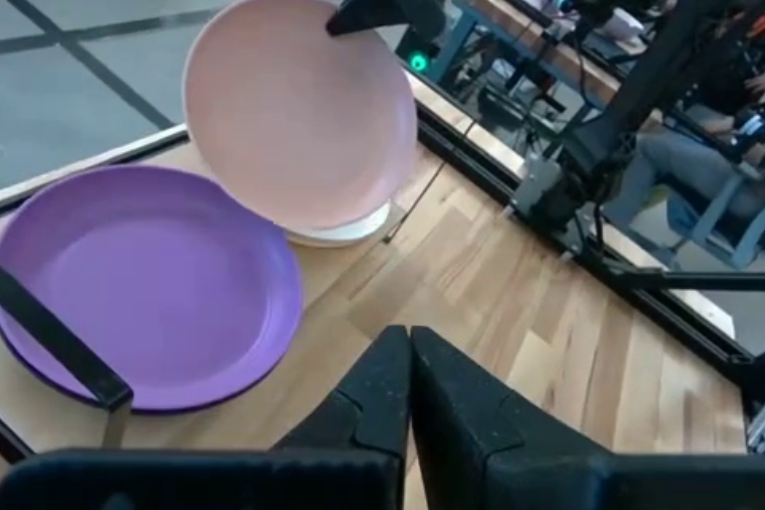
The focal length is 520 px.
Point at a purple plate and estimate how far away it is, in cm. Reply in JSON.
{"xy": [163, 270], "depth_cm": 39.4}
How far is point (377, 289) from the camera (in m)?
0.55
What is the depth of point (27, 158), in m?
1.54
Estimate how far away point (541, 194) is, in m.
0.75
